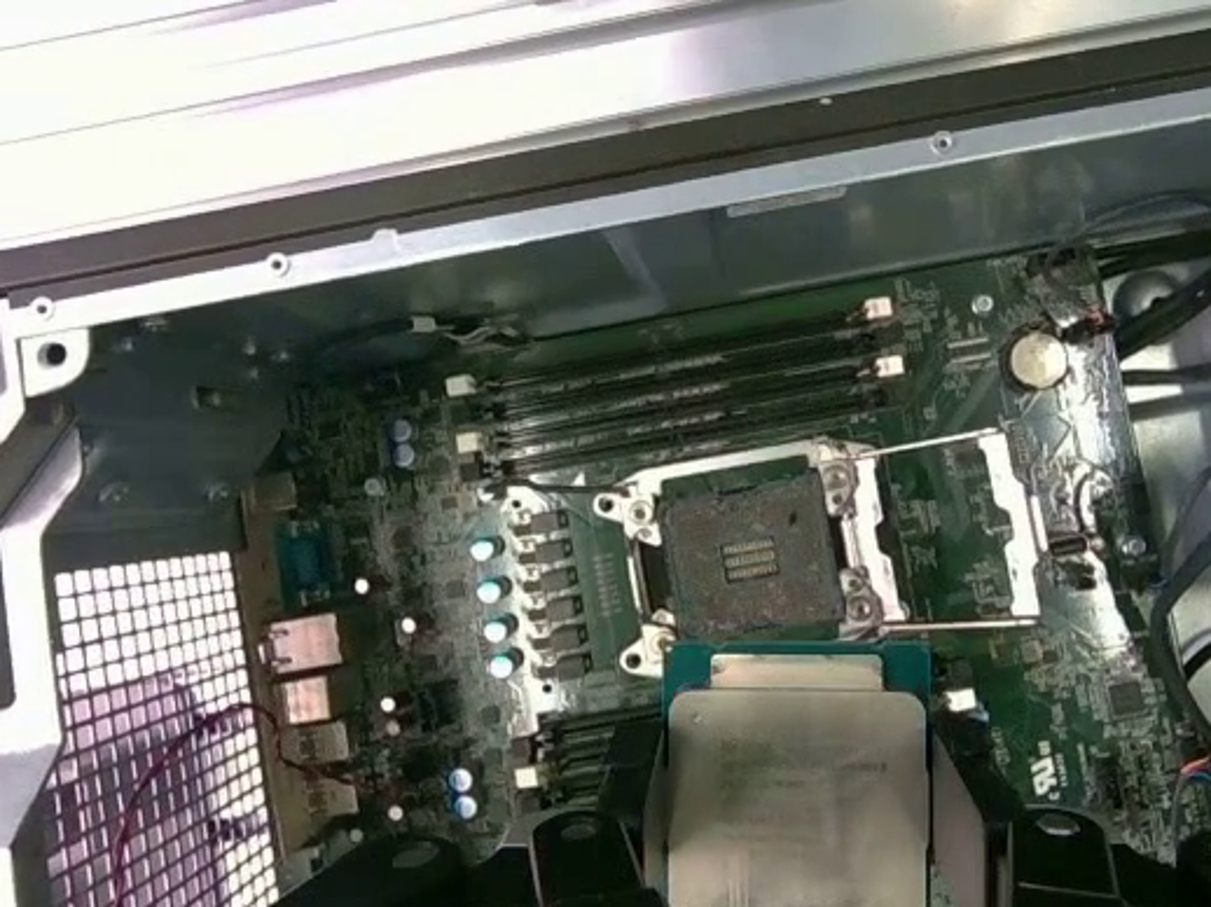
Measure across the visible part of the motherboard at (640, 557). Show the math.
Actual size ~ 30.7 cm
Endpoints: (277, 557), (1153, 557)
Size in the image = 1153 - 277 = 876 px
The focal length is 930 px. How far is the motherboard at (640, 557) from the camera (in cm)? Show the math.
Depth = focal length * actual size / size in the image = 930 * 30.7 / 876 = 32.6 cm
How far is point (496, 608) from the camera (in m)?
0.329
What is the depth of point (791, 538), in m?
0.326
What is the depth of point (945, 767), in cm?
14.1
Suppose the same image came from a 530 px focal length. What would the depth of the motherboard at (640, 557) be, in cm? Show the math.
Depth = focal length * actual size / size in the image = 530 * 30.7 / 876 = 18.6 cm
